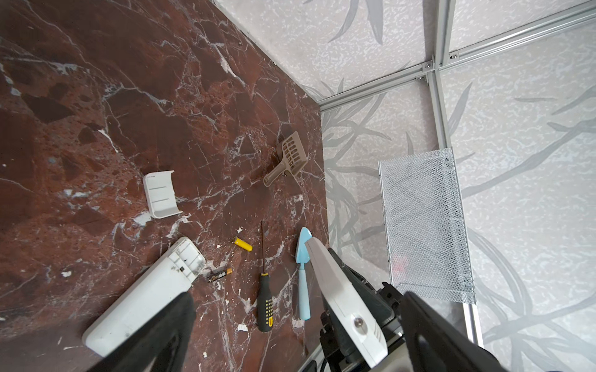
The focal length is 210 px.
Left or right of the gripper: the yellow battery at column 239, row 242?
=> From what I can see, left.
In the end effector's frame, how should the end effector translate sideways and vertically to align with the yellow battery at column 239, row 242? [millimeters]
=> You'd move 99 millimeters left and 163 millimeters down.
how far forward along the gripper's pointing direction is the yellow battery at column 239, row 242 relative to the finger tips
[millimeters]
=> Something like 230 millimeters.
